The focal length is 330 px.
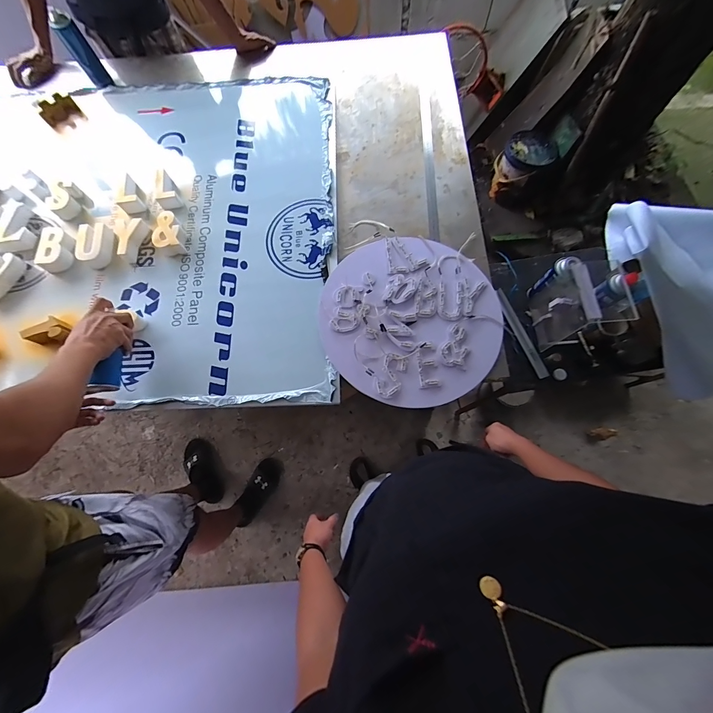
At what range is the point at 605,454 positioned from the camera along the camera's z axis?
143.5 centimetres

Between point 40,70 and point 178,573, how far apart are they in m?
1.97

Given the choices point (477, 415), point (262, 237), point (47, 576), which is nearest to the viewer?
point (47, 576)

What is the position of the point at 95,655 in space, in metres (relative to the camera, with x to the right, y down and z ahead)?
(-0.765, 0.876, 0.958)

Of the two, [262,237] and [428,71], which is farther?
[428,71]

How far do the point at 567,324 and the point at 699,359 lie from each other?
0.35m

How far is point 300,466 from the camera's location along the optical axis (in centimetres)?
146.7

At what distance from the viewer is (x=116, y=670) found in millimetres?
953

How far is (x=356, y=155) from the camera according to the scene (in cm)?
102.9

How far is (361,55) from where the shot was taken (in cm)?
120.0

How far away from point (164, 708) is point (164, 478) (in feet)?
2.58

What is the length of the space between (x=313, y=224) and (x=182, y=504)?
816 millimetres

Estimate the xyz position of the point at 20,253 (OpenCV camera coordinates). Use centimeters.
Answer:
(-93.6, -28.7, 91.1)

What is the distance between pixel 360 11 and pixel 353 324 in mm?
2132

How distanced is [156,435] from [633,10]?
9.090 ft

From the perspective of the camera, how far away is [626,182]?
203.6cm

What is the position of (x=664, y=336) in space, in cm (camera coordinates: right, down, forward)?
(79.8, -5.3, 84.8)

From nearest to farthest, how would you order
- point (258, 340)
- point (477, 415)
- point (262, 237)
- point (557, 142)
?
point (258, 340), point (262, 237), point (477, 415), point (557, 142)

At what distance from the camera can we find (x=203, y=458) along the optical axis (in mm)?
1501

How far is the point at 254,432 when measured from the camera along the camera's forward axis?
1.52 meters

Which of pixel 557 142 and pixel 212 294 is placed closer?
pixel 212 294

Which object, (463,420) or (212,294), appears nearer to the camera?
(212,294)

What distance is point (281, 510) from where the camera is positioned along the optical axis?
1431 millimetres
